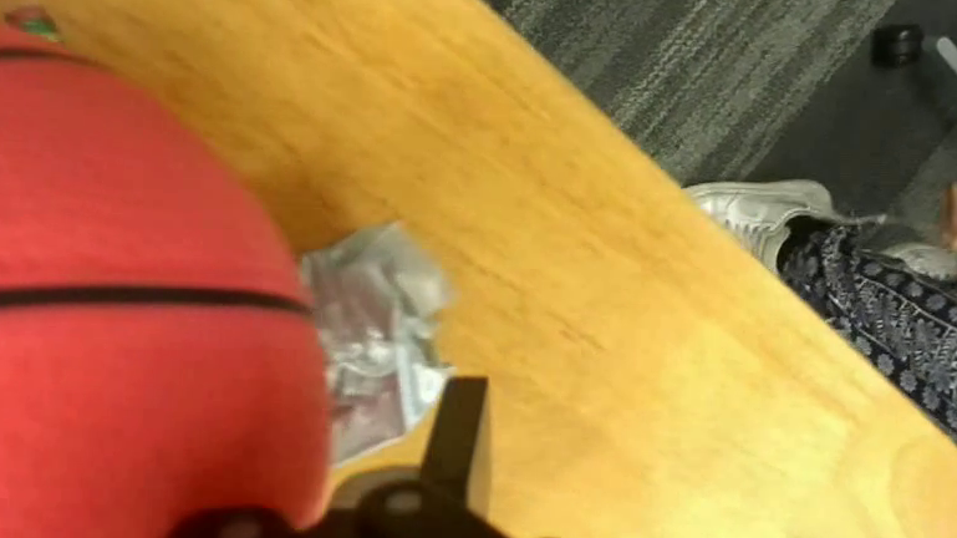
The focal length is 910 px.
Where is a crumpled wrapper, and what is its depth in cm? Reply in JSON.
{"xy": [375, 329], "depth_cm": 19.4}
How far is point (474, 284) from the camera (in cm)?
22.8
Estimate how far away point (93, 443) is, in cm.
10.2
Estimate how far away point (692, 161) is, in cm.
130.2
